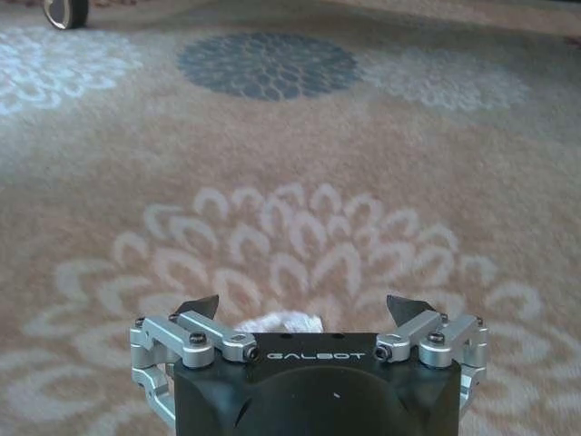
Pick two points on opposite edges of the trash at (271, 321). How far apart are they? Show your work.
Real size ~ 6.2 cm
Opposite edges: (244, 321), (321, 321)
Apparent size = 321 - 244 = 77 px
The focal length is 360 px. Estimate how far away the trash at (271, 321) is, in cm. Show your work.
Depth = focal length * real size / apparent size = 360 * 6.2 / 77 = 29.0 cm
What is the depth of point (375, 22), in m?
0.97
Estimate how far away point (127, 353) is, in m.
0.26
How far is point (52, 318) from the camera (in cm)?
27.7
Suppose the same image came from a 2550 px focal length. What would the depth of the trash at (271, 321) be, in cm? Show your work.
Depth = focal length * real size / apparent size = 2550 * 6.2 / 77 = 205.3 cm
